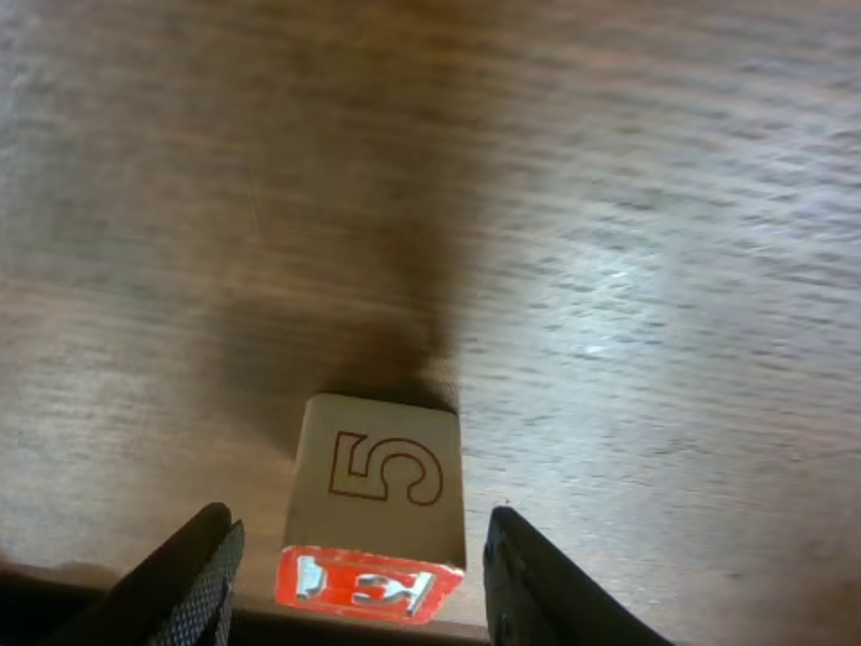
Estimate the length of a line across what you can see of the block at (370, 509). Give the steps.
Physical span ≈ 2.9 cm
Endpoints: (290, 497), (464, 525)
Apparent span = √((464 - 290)² + (525 - 497)²) = 176 px
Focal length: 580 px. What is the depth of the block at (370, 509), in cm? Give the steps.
Distance from the camera = focal length × physical span / apparent span = 580 × 2.9 / 176 = 9.6 cm
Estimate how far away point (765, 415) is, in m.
0.105
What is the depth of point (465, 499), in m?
0.136
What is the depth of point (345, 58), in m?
0.067
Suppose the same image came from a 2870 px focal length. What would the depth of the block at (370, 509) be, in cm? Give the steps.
Distance from the camera = focal length × physical span / apparent span = 2870 × 2.9 / 176 = 47.3 cm
